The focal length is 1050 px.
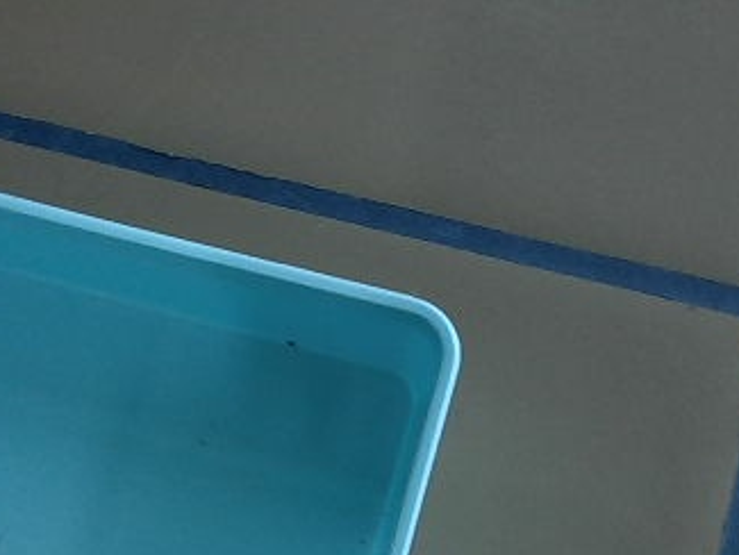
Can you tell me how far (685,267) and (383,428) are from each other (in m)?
0.12

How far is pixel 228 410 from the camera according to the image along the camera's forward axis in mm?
372

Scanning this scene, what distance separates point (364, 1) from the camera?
40.3 cm

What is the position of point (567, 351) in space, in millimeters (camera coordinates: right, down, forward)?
(70, 26, 374)

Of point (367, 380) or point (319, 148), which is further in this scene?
point (319, 148)

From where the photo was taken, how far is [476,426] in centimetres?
37.0

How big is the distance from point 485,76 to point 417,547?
17.3 cm

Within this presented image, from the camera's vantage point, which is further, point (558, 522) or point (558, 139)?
point (558, 139)

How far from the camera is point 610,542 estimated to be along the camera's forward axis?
36.1 cm

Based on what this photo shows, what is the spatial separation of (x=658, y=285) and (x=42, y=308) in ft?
0.73

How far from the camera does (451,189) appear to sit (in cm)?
38.8

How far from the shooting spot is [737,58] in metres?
0.39

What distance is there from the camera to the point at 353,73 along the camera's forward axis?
0.40 metres

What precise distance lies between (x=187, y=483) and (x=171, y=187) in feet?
0.36

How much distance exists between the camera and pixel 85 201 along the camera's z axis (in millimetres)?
393

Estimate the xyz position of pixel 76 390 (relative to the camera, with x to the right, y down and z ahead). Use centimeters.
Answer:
(-10.6, 4.1, 37.6)

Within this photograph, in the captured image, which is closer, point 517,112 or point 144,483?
point 144,483

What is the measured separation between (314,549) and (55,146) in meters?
0.18

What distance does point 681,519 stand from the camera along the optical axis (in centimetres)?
36.1

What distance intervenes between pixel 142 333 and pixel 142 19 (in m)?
0.12

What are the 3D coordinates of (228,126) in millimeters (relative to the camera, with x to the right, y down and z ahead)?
(-53, -56, 396)
